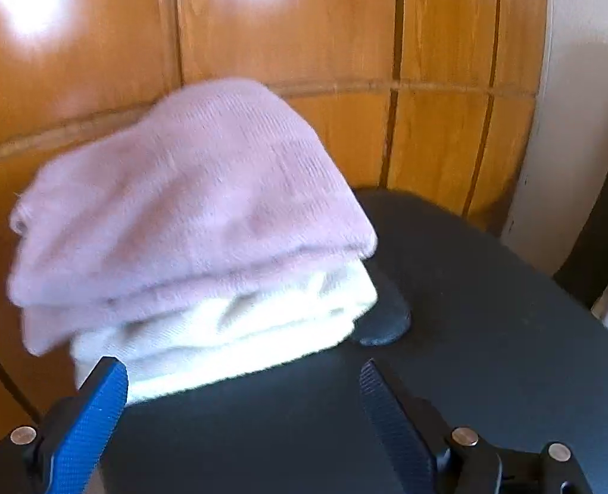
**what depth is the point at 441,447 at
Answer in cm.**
The depth of the point at 441,447 is 6.8 cm.

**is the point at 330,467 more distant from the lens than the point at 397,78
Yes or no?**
No

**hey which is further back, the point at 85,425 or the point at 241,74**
Depth comparison of the point at 85,425 and the point at 241,74: the farther is the point at 241,74.

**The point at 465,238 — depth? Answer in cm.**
From the look of it, the point at 465,238 is 53.0 cm from the camera.

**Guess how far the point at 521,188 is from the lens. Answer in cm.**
In camera coordinates, the point at 521,188 has a depth of 116.1 cm.

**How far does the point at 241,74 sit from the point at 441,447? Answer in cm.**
distance from the point at 441,447 to the point at 241,74 is roughly 50.5 cm

